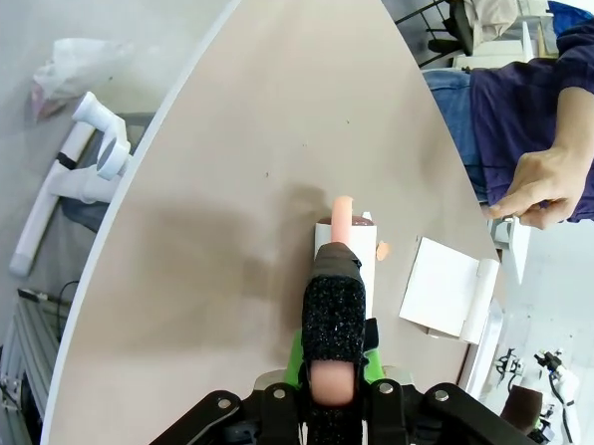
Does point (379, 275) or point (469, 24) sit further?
point (469, 24)

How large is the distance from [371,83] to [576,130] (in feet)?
1.053

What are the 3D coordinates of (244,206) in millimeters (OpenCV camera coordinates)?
(-32, -10, 220)

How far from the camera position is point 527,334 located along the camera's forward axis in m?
3.235

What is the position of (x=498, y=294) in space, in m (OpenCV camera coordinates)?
(0.608, 0.214, 0.962)

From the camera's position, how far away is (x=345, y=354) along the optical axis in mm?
101

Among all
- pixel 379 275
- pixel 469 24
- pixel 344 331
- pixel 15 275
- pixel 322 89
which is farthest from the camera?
pixel 469 24

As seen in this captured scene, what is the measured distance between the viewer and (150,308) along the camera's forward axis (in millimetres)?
179

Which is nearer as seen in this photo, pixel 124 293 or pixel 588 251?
pixel 124 293

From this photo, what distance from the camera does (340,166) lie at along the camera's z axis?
11.26 inches

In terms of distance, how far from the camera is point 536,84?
0.543 meters

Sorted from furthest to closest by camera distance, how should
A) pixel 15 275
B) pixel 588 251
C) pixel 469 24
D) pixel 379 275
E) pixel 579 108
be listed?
pixel 588 251 > pixel 469 24 > pixel 15 275 > pixel 579 108 > pixel 379 275

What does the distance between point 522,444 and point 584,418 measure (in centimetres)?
415.1

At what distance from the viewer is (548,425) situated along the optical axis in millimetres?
752

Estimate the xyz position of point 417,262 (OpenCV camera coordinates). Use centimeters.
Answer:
(14.4, 4.7, 41.6)

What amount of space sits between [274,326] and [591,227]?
409.4 centimetres

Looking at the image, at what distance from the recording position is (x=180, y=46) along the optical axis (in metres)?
0.989

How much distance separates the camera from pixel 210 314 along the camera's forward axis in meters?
0.209

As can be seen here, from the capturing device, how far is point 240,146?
212 mm

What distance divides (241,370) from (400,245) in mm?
226

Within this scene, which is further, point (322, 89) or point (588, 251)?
point (588, 251)

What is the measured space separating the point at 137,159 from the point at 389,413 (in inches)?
6.20

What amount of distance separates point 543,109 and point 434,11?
108.63 inches
